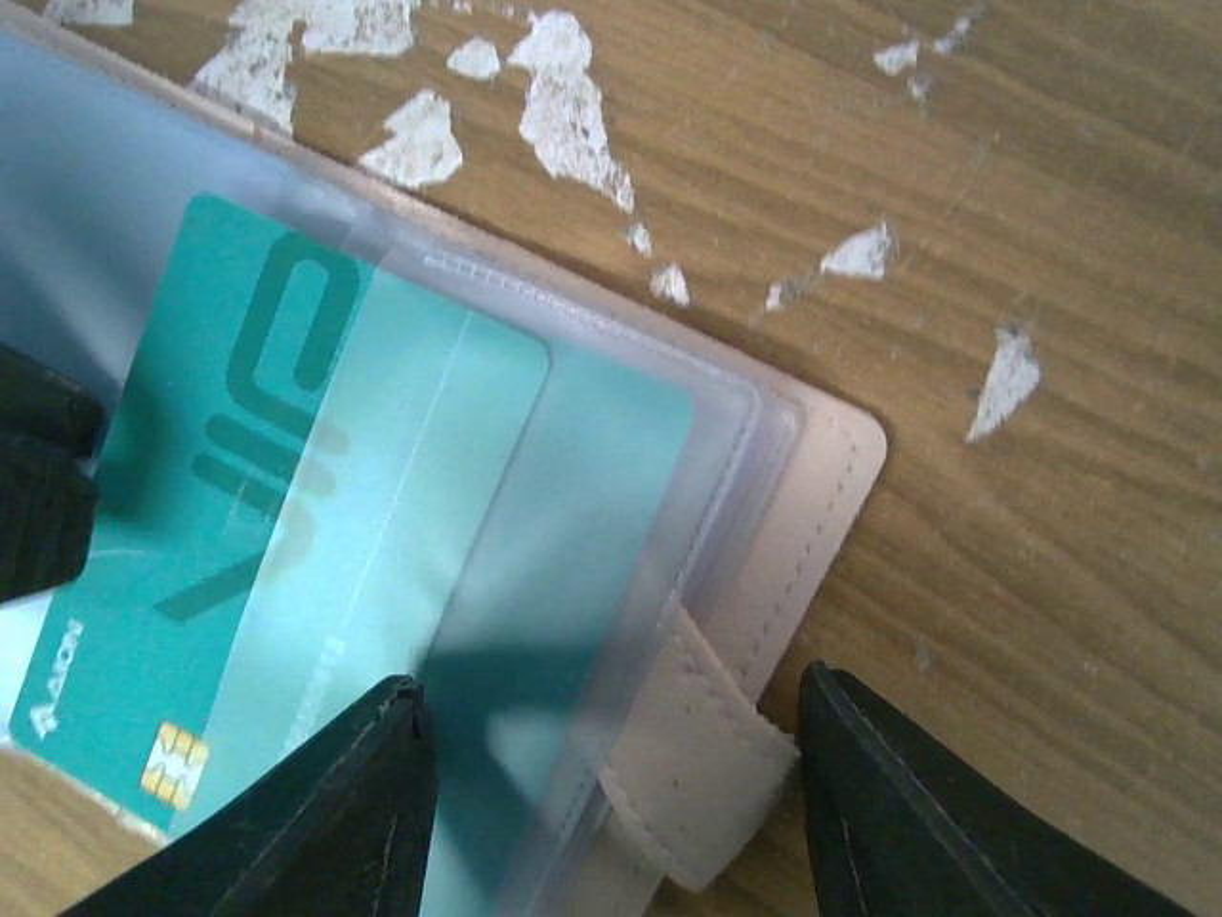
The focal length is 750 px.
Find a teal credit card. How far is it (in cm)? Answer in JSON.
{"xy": [319, 419], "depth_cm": 9.7}
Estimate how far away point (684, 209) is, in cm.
10.2
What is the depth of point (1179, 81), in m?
0.090
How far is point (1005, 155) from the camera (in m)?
0.094
